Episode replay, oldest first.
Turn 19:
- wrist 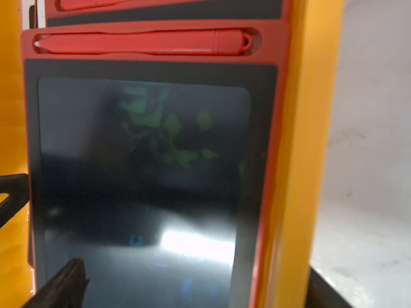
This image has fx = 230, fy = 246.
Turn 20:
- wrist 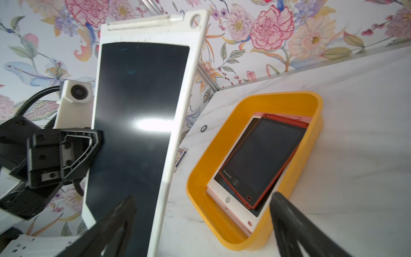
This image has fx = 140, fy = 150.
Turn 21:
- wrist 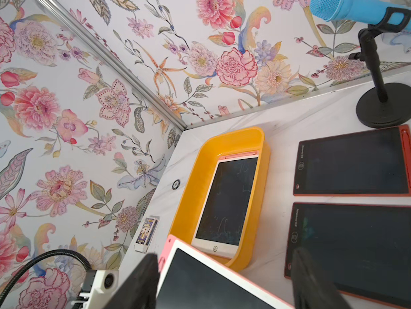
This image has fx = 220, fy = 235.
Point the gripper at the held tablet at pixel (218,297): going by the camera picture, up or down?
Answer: Down.
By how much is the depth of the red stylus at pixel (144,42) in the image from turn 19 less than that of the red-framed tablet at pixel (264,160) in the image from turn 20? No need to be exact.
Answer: 24 centimeters.
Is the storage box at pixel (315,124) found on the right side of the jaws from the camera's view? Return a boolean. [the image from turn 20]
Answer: True
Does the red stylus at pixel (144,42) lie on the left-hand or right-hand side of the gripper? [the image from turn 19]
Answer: Left.
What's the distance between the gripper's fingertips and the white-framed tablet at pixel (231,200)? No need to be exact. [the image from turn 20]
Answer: About 29 centimeters.
